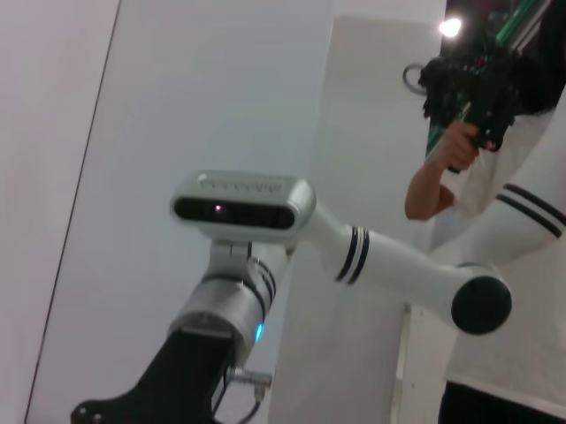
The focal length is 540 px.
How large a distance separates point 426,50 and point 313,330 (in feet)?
3.837

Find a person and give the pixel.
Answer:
[482,177]

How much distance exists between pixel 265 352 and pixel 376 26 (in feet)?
5.258

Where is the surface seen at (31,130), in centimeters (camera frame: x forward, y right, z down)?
(78.4, -35.4, -12.2)

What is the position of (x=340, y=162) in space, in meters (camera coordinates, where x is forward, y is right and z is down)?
(2.022, 0.240, -0.194)

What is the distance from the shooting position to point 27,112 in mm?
769

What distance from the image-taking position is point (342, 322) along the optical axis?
1956 millimetres

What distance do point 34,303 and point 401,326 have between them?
1.418 metres

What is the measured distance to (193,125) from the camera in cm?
96.6

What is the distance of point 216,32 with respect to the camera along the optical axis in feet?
3.294

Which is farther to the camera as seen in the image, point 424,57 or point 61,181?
point 424,57

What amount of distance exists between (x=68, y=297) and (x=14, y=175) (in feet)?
0.786

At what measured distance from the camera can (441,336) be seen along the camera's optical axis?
6.382 feet

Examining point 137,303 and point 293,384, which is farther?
point 293,384

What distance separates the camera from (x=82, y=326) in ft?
2.932

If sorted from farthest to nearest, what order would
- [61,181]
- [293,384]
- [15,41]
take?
[293,384] → [61,181] → [15,41]

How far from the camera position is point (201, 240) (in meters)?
0.927

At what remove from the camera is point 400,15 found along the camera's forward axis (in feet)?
7.018
